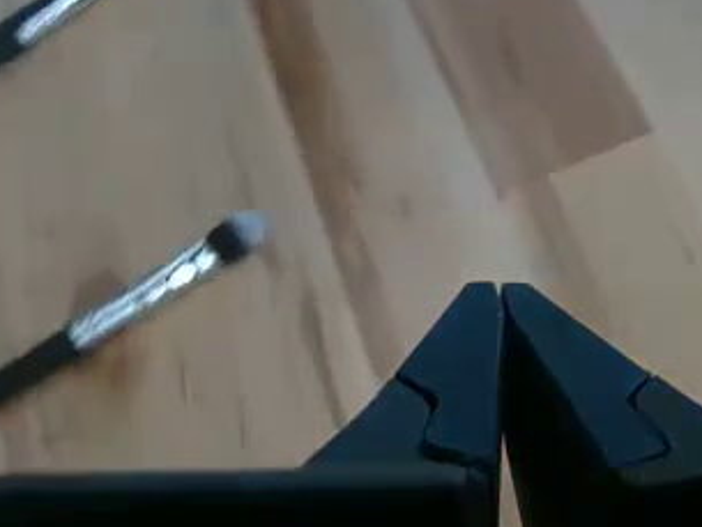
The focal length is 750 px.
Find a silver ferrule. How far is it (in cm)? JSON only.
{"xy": [196, 263], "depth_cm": 19.5}
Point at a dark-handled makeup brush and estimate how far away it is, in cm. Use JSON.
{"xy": [235, 238], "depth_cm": 19.4}
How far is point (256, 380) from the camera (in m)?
0.18
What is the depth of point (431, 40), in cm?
21.2
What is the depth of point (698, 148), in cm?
18.7
